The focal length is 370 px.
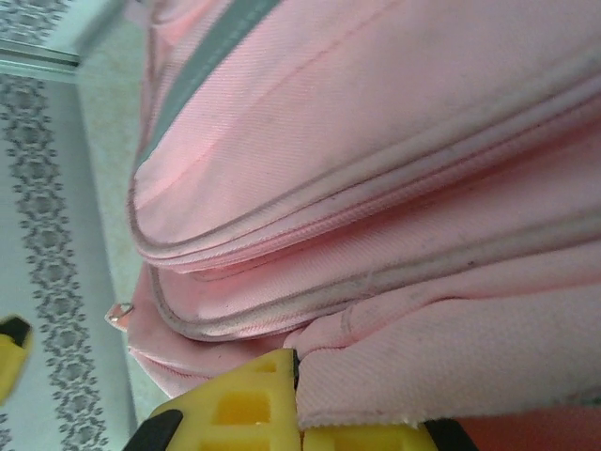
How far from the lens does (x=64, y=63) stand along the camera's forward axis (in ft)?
2.113

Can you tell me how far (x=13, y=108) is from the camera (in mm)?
609

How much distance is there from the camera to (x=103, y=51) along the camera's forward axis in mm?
542

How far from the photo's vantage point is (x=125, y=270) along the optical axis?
1.978 feet

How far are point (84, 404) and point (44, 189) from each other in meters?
0.390

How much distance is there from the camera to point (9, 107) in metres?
0.605

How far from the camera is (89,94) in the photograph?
597 mm

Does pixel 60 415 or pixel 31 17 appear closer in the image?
pixel 31 17

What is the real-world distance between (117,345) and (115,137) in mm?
399

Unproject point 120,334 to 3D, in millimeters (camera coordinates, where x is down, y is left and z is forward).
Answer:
(202, 349, 711)

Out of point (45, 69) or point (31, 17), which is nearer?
point (31, 17)

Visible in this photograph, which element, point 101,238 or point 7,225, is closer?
point 7,225

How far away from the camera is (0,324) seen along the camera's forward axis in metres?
0.242

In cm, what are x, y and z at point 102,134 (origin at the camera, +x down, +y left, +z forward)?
(-15.1, 31.6, 58.5)

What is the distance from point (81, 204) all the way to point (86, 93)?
0.198 metres

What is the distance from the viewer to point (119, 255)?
60.9cm

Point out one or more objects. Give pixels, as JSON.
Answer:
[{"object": "backpack", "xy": [394, 141]}]

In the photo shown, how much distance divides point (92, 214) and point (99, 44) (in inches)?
11.74
